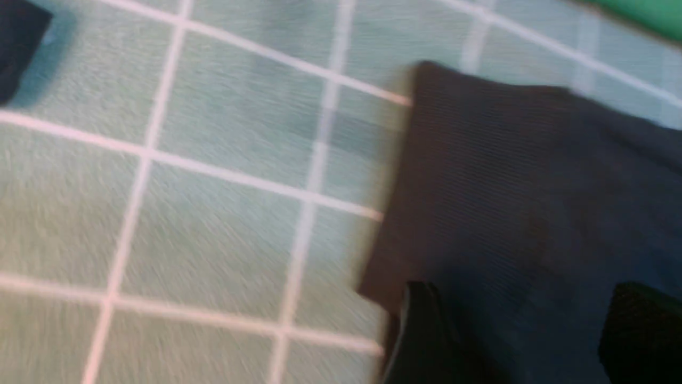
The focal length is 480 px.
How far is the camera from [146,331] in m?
0.128

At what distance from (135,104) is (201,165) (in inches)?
0.95

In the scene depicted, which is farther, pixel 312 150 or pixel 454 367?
pixel 312 150

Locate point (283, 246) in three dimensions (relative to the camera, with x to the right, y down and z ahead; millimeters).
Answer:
(-18, 14, 143)

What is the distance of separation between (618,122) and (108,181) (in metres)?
0.179

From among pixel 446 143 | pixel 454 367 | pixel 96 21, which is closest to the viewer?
pixel 454 367

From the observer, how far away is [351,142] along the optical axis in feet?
0.504

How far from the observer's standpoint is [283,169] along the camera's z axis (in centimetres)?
14.5

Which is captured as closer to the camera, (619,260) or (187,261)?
(187,261)

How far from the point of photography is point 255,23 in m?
0.148

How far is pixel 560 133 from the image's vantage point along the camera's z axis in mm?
176

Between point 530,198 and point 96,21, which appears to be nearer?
point 96,21

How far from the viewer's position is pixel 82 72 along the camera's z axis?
0.131 m

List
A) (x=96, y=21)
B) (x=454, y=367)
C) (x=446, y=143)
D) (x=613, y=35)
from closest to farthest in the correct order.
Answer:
(x=454, y=367), (x=96, y=21), (x=446, y=143), (x=613, y=35)

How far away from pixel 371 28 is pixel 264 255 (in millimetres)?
82

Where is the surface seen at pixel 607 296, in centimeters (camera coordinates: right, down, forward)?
(9.6, 3.6, 17.6)

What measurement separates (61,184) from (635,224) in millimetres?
193

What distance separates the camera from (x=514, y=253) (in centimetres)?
16.6

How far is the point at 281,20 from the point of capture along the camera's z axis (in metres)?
0.151

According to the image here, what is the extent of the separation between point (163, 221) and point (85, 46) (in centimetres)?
5.2

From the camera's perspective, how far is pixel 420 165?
0.524ft

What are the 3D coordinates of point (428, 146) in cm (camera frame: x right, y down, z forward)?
(2.9, -1.7, 16.1)

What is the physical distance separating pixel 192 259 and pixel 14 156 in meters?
0.051
